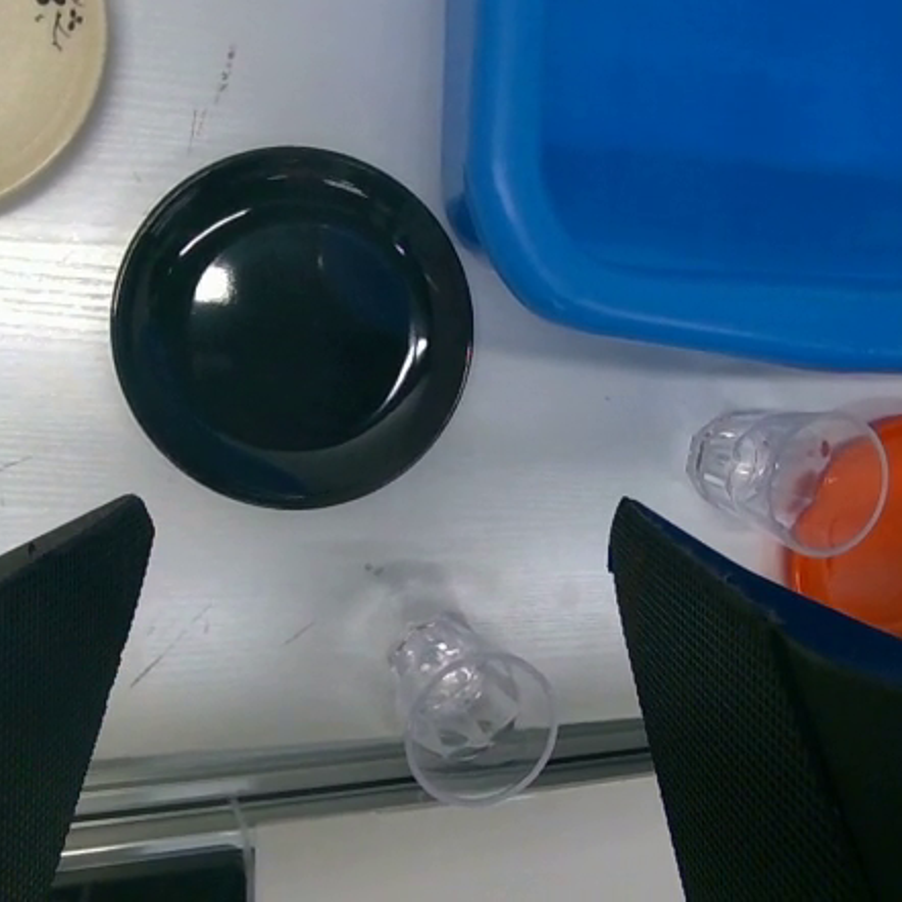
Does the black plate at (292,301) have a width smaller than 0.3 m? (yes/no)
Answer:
yes
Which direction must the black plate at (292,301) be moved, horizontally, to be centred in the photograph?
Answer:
right
